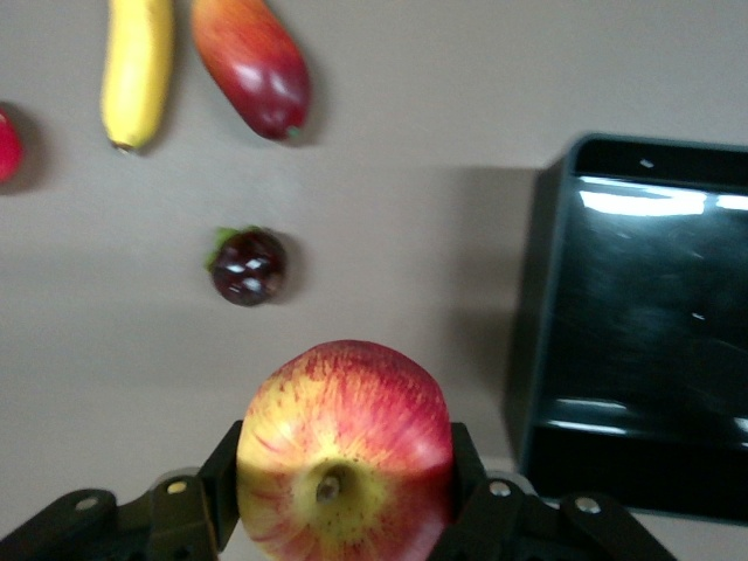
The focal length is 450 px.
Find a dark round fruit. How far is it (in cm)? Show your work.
Position in the image: (247, 267)
Edges: (222, 295), (277, 240)
Size in the image = √((277 - 222)² + (295 - 240)²) = 78 px
Actual size ≈ 5.9 cm
Distance = focal length × actual size / size in the image = 450 × 5.9 / 78 = 34.0 cm
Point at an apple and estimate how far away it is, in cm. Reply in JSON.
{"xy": [345, 449], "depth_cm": 12.2}
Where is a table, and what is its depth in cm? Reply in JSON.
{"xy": [409, 210], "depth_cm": 37.8}
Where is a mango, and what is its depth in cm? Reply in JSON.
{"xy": [254, 64], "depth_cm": 31.1}
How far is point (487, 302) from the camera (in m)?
0.388
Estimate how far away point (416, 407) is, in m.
0.128
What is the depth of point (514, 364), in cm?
37.6
